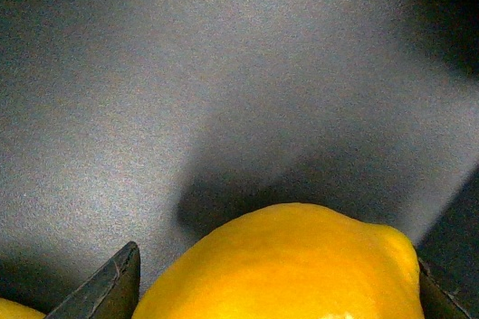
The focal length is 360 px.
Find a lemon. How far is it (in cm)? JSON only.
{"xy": [282, 290], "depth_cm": 6.5}
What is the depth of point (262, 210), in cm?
8.9
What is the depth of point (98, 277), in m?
0.081
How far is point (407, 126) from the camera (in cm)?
10.4
